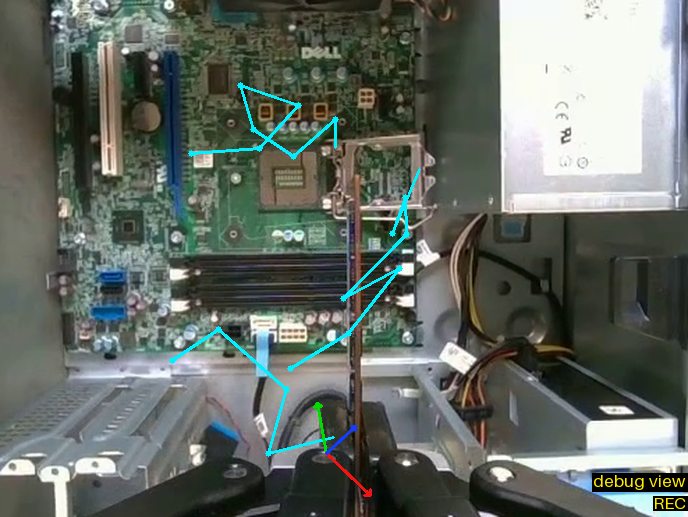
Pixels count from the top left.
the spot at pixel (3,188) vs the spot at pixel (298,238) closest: The spot at pixel (3,188).
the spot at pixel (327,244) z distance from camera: 37.9 cm.
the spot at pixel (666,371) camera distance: 26.3 cm.
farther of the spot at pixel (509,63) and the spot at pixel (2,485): The spot at pixel (2,485).
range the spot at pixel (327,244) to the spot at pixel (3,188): 20.2 cm.
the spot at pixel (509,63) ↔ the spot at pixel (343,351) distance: 23.1 cm.
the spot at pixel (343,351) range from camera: 39.6 cm.
